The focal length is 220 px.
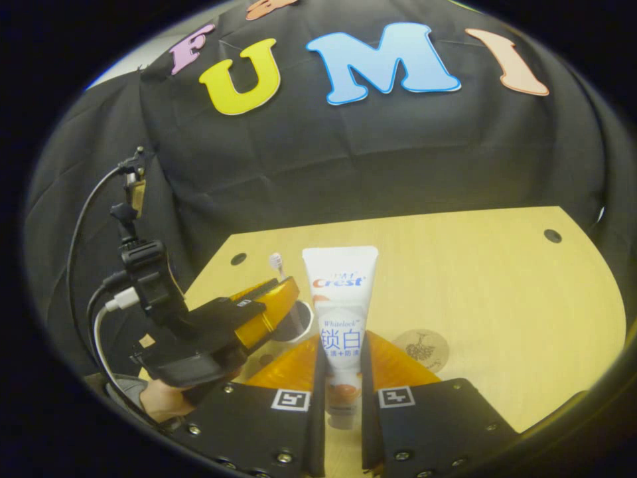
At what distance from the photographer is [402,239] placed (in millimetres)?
467

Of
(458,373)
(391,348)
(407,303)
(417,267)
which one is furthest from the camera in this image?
(417,267)

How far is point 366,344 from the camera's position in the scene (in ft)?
0.387

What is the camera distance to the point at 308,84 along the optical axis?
460mm

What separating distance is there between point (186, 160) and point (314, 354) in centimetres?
93.0

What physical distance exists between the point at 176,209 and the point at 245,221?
40.0cm

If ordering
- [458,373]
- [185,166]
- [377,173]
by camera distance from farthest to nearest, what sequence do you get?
[185,166] → [377,173] → [458,373]

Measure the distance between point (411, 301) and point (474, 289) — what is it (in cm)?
12.1

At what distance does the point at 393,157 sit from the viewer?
515mm

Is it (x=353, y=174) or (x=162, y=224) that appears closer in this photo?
(x=353, y=174)

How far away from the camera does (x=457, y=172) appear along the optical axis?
17.93 inches

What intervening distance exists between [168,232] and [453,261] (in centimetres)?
105.7

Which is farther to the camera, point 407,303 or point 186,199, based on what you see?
point 186,199

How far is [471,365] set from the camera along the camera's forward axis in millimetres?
185

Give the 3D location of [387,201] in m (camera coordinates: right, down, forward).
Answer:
(0.204, -0.129, 0.607)

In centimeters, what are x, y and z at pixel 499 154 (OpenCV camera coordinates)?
(46.0, -26.0, 35.8)

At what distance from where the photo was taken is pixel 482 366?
0.174 m

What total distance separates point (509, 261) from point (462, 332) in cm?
20.7

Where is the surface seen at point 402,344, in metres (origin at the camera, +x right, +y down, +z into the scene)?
(0.120, 0.177, 0.260)

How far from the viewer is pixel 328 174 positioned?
2.045 feet

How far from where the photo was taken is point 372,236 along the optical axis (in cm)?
51.2

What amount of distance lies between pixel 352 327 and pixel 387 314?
0.788 ft
